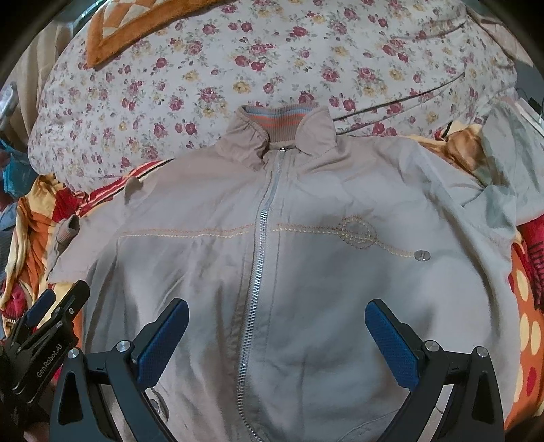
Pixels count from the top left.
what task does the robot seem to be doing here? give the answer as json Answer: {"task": "handling a jacket laid out flat, maybe to fold it"}
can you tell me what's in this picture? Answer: a greyish zip-up jacket is spread out flat on top of colourful patterned fabrics, with black gripper parts showing at the bottom corners.
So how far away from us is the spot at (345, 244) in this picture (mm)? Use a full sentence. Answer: The distance from the camera to the spot at (345, 244) is 172 millimetres.
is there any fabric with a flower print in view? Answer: yes, there is
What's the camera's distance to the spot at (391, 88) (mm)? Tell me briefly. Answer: The spot at (391, 88) sits 232 millimetres from the camera.
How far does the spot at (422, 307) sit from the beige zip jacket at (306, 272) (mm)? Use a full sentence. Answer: Taking depth into account, the beige zip jacket at (306, 272) and the spot at (422, 307) are 97 millimetres apart.
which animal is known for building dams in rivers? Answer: the beaver
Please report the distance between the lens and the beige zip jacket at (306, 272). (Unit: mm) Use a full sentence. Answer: The beige zip jacket at (306, 272) sits 163 millimetres from the camera.
